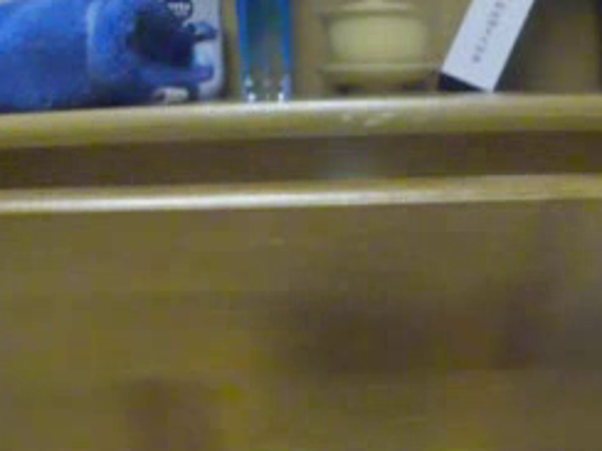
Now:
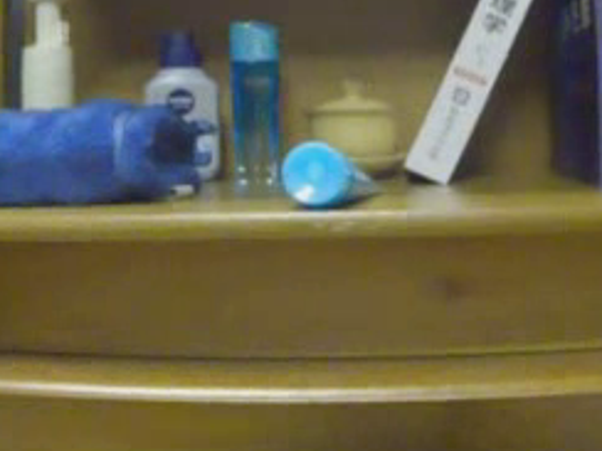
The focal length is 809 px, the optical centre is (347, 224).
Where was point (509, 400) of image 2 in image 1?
moved
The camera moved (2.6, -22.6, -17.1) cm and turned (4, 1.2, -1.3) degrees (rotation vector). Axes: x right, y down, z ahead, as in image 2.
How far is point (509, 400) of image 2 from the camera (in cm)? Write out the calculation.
Match in image 1: it moved, so can't triangulate
Depth by eye ~ 15.4 cm
